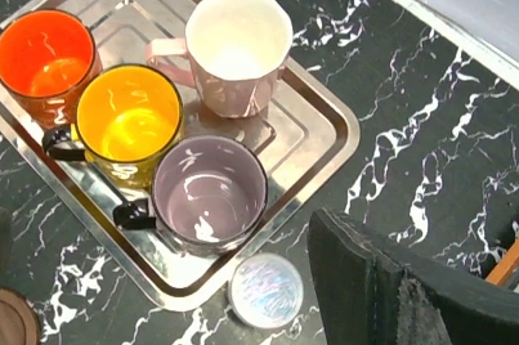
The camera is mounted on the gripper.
> Is the claw currently positioned right of the small lidded jar? (Y/N)
N
> Quick one: is the steel tray at x=321, y=122 right or left of the gripper in the frame?
right
> In the image, should the small lidded jar move up or down to reach the steel tray at x=321, y=122?
up
